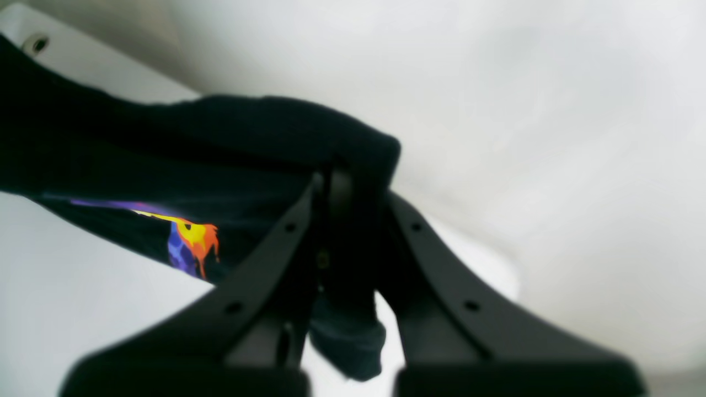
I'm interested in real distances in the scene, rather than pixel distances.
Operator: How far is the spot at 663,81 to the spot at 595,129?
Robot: 3.7 inches
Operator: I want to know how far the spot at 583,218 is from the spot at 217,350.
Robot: 28.5 inches
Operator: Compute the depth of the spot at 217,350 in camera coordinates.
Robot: 1.8 inches
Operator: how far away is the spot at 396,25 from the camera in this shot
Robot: 17.8 inches
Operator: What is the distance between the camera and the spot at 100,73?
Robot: 23.1 inches
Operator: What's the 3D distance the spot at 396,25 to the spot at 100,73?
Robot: 22.8 inches
